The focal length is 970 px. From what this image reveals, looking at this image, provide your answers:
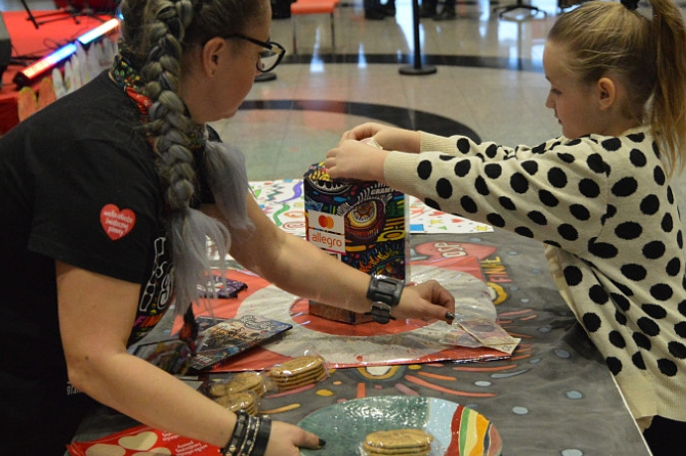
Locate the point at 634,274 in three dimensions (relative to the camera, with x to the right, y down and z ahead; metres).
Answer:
(0.46, 0.07, 1.50)

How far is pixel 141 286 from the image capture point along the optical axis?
4.26 feet

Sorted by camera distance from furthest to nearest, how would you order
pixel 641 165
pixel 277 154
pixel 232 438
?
pixel 277 154 → pixel 641 165 → pixel 232 438

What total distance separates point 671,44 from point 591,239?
34cm

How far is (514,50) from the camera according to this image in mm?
8686

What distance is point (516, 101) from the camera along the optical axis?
656 cm

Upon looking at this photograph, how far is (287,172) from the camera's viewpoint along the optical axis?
500 centimetres

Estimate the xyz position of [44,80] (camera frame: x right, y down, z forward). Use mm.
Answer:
(-1553, -766, 5072)

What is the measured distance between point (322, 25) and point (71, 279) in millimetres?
10171

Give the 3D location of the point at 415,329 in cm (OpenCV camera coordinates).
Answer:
(13, 18, 167)

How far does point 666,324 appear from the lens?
149 cm

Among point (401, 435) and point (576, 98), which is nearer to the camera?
point (401, 435)

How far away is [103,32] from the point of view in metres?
6.66

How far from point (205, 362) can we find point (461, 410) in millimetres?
441

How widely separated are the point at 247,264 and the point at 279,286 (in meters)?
0.07

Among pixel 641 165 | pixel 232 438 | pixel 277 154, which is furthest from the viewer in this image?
pixel 277 154

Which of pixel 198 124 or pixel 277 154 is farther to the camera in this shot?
pixel 277 154

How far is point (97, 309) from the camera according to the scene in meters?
1.21

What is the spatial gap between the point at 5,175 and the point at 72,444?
1.21ft

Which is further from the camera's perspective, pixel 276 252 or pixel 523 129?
pixel 523 129

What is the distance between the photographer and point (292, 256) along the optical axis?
1.68 metres

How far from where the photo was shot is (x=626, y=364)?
1.49 meters

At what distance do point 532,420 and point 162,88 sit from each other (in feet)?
2.21
